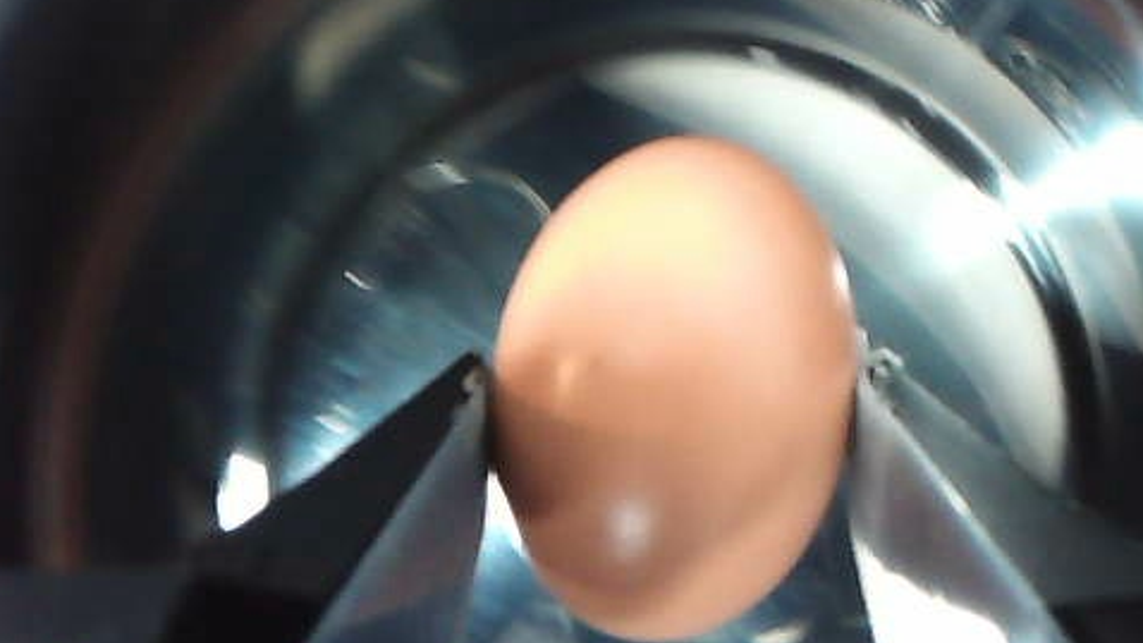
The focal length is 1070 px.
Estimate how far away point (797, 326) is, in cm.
11.6
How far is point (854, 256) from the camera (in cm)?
20.3
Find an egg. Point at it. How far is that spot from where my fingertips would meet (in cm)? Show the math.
Where the fingertips would meet: at (683, 379), depth ≈ 13.4 cm
Egg: at (673, 395), depth ≈ 10.9 cm
Forward = object depth - fingertip depth = 10.9 - 13.4 = -2.5 cm
Right of the fingertips ≈ -0.1 cm
Down from the fingertips ≈ -0.3 cm
Total distance = sqrt(forward^2 + right^2 + down^2) = sqrt((-2.5)^2 + (-0.1)^2 + (-0.3)^2) = 2.5 cm
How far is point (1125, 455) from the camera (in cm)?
18.2
